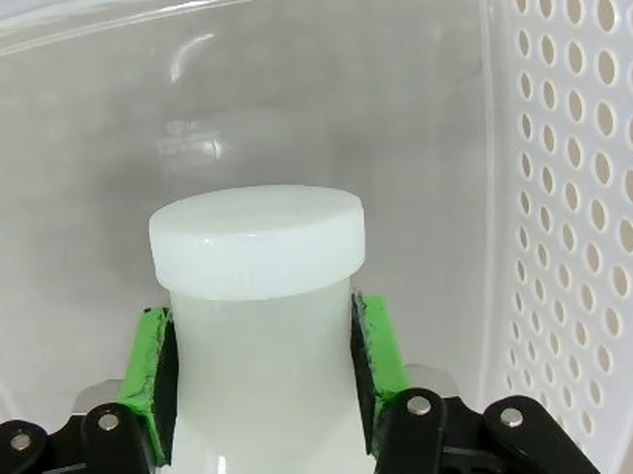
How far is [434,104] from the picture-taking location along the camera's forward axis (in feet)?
0.52

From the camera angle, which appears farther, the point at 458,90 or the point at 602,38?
the point at 458,90

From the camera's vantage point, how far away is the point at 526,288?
0.569 feet

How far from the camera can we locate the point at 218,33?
5.57 inches

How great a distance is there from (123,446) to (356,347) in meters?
0.06

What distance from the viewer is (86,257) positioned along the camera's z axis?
0.17 m

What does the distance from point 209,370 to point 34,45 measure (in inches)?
3.85

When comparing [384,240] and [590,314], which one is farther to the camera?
[384,240]

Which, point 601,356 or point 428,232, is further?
point 428,232

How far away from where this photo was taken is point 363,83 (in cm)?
15.3

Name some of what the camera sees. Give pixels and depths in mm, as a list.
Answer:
- basket floor [69,134]: 147 mm

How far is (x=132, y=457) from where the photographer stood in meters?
0.09

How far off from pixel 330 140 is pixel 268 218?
0.04m

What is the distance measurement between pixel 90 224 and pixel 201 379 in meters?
0.06

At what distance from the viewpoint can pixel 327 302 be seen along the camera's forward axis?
12.7cm

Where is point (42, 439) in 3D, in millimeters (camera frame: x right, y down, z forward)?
(-50, 38, 91)

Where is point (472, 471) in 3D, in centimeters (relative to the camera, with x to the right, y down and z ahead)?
(3.1, 4.5, 10.0)

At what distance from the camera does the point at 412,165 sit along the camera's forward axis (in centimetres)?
16.7
